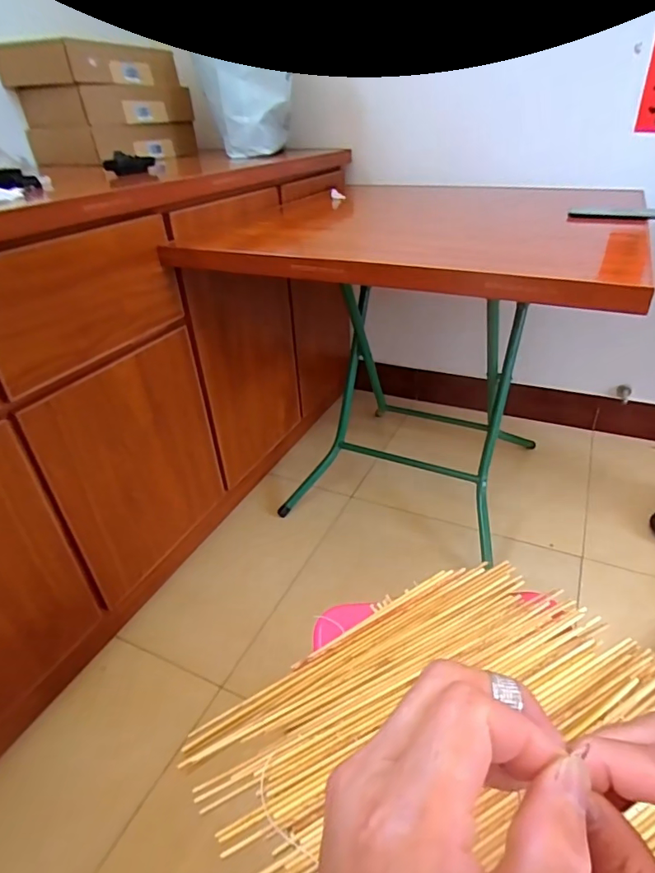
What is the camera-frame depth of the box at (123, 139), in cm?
134.4
